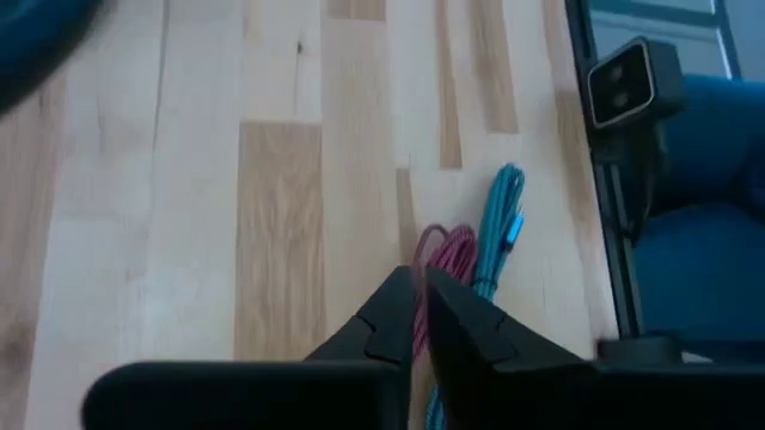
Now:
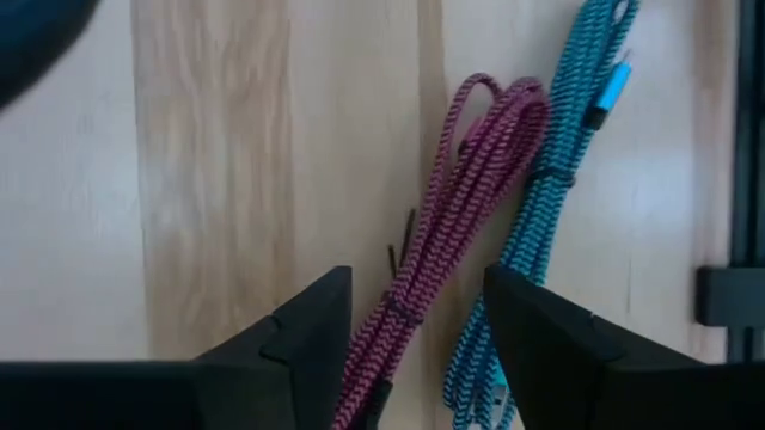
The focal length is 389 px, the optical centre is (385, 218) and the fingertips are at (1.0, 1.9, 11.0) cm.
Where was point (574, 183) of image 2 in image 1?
[497, 287]
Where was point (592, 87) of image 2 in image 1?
[501, 230]
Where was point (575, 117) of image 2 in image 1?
[494, 246]
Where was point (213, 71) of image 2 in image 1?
[280, 229]
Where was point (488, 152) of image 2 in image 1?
[441, 271]
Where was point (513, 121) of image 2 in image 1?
[456, 249]
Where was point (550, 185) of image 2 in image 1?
[483, 288]
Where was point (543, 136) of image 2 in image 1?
[475, 258]
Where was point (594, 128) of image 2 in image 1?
[506, 253]
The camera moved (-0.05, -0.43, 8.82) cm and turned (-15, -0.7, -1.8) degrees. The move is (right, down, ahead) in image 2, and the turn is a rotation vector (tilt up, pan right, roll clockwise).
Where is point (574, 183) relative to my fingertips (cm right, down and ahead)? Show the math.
Same point in image 1: (497, 287)
Lens distortion: small
With the camera's turn undone = (497, 287) rotated by (15, 0.7, 1.8) degrees = (500, 188)
Shift in x = 500 - 574 = -74 px
Pixels from centre = 500 - 385 = 115 px
Depth = (focal length × move right - pixels from centre × move ahead) / shift = (389 × (-0.05) - 115 × 8.82) / (-74) = (-19.45 - 1014.3) / (-74) = -1033.75 / (-74) = 14.0 cm
Right of the camera = (x - centre x) × depth / focal length = (574 - 385) × 14.0 / 389 = 6.8 cm
Down from the camera = (y - centre y) × depth / focal length = (183 - 218) × 14.0 / 389 = -1.3 cm
Offset = (right, down, depth) - fingertips = (6.8, -1.3, 14.0) - (1.0, 1.9, 11.0) = (5.8, -3.2, 3.0) cm
Would the fingertips close on that exact spot? no
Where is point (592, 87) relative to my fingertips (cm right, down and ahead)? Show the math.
Same point in image 1: (501, 230)
Lens distortion: small
With the camera's turn undone = (501, 230) rotated by (15, 0.7, 1.8) degrees = (510, 130)
Shift in x = 510 - 592 = -82 px
Pixels from centre = 510 - 385 = 125 px
Depth = (focal length × move right - pixels from centre × move ahead) / shift = (389 × (-0.05) - 125 × 8.82) / (-82) = (-19.45 - 1102.5) / (-82) = -1121.95 / (-82) = 13.7 cm
Right of the camera = (x - centre x) × depth / focal length = (592 - 385) × 13.7 / 389 = 7.3 cm
Down from the camera = (y - centre y) × depth / focal length = (87 - 218) × 13.7 / 389 = -4.6 cm
Offset = (right, down, depth) - fingertips = (7.3, -4.6, 13.7) - (1.0, 1.9, 11.0) = (6.3, -6.5, 2.7) cm
Would the fingertips close on that exact spot? no
